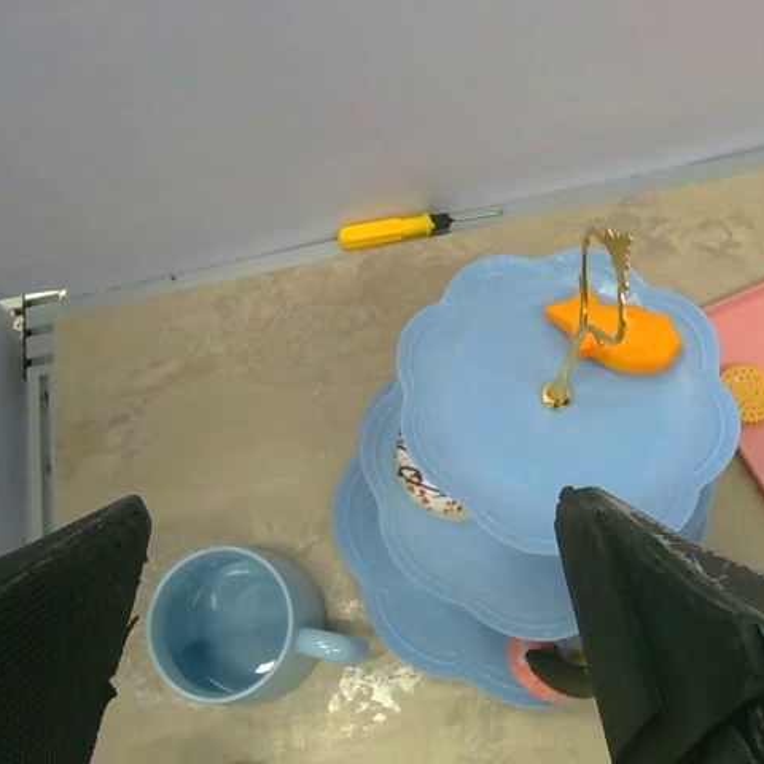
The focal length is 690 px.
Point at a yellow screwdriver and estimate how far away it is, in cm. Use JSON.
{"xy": [395, 229], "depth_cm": 60.2}
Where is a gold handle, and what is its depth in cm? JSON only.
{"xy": [554, 385], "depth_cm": 31.9}
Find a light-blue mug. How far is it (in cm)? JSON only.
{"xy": [236, 637], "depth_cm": 47.2}
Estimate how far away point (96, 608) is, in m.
0.12
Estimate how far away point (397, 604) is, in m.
0.47
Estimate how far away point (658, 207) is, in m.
0.59
